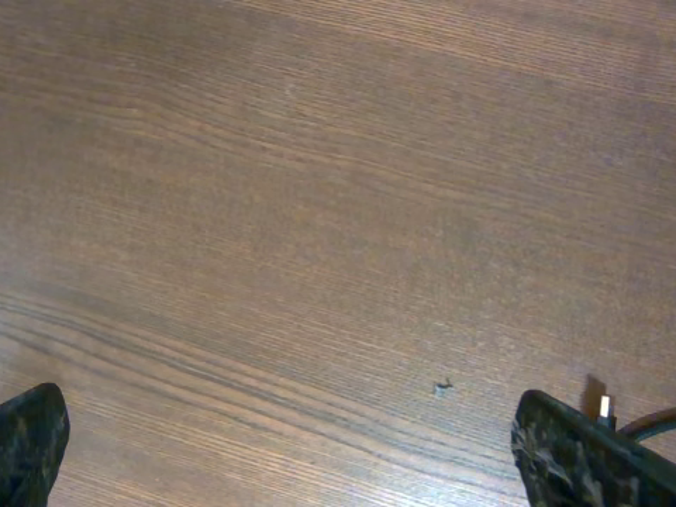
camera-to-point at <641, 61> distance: 328 mm
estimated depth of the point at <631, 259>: 317 mm
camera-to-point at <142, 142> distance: 308 mm
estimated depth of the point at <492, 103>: 321 mm
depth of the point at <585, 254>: 316 mm
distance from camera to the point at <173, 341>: 298 mm
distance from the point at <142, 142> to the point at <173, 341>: 140 mm
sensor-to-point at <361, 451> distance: 299 mm
